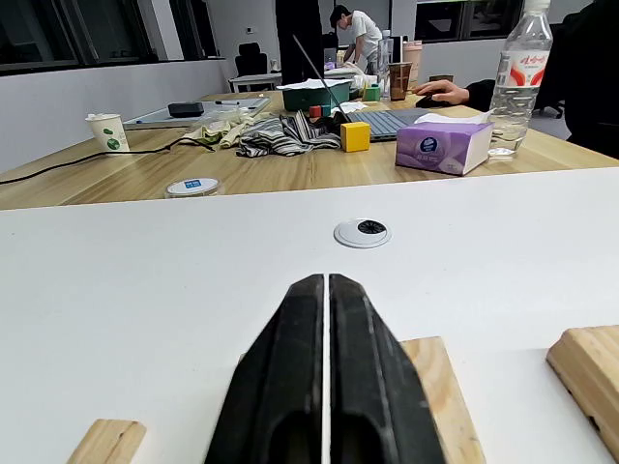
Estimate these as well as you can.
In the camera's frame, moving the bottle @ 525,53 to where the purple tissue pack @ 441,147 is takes 117 mm to the left, 132 mm down and 15 mm forward.
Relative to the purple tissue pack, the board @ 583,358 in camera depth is closer.
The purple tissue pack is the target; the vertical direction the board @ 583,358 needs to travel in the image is up.
